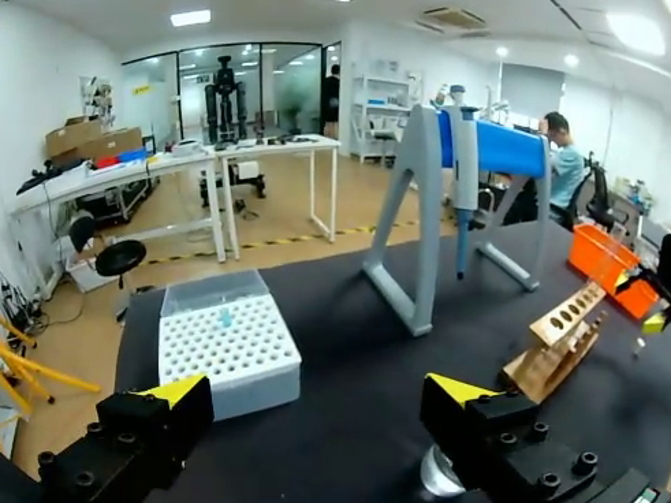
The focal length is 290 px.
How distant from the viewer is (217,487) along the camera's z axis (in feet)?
0.571

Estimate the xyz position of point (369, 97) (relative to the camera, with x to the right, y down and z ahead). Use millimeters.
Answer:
(590, -2527, 4277)

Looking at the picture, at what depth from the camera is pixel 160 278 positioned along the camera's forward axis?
1.699m

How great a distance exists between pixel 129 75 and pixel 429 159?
19.857 ft

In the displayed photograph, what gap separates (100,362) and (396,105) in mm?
4979

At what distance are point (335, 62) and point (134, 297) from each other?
576.3cm

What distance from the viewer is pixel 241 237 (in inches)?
86.77

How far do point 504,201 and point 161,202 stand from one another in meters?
3.395

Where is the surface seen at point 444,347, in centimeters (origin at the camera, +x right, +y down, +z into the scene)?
(14.3, 12.1, 34.1)

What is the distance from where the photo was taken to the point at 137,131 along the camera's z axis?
255.1 centimetres

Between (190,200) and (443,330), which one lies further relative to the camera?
(190,200)

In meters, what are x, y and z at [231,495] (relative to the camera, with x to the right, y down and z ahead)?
(-0.085, 0.206, 0.170)

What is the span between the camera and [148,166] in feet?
4.453

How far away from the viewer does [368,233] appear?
2342 mm

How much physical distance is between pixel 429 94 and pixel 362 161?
1.914 metres

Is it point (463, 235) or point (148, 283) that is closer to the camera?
point (463, 235)

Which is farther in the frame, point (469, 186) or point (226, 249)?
point (226, 249)

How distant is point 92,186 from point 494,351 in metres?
1.873

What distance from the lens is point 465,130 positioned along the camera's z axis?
10.95 inches

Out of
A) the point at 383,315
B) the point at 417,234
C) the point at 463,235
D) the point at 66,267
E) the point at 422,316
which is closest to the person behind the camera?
the point at 463,235

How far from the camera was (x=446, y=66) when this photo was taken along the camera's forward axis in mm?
4368

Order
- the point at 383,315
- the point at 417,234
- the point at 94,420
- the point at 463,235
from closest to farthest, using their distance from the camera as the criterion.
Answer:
the point at 463,235
the point at 383,315
the point at 94,420
the point at 417,234

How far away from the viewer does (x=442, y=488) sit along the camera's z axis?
0.171 m
